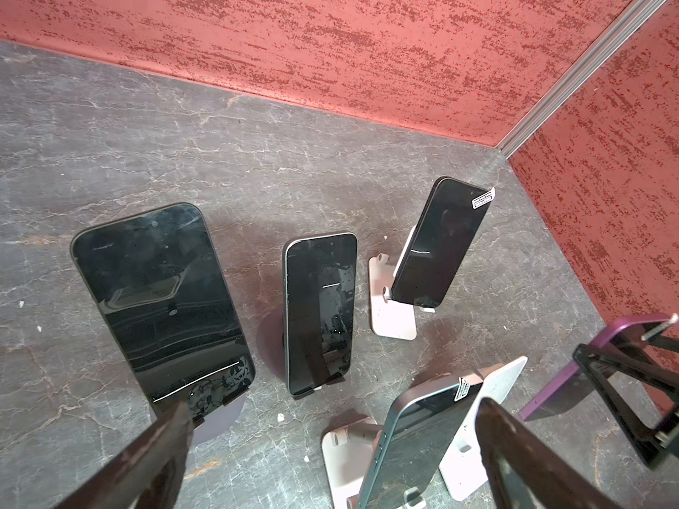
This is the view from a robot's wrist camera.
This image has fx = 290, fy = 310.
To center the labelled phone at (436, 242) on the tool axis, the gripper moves 4.6 inches to the right and 1.9 inches down.
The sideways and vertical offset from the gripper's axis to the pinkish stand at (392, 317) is 3.1 inches to the right and 6.3 inches down.
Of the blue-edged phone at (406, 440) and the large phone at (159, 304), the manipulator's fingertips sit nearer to the blue-edged phone.
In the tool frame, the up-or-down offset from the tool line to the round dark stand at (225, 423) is 6.7 inches down.
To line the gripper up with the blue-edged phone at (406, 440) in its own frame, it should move 1.8 inches to the right and 3.7 inches down.
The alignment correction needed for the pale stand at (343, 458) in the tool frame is 0.4 inches to the right and 8.4 inches down.
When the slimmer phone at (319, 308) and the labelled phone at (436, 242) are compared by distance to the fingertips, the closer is the slimmer phone.
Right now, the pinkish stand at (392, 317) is 11.9 inches from the gripper tips.
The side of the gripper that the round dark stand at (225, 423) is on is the left.
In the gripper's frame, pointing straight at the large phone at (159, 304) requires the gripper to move down.
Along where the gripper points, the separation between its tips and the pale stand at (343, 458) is 4.2 inches.
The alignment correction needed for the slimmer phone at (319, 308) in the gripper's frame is 0.5 inches to the left and 2.8 inches down.
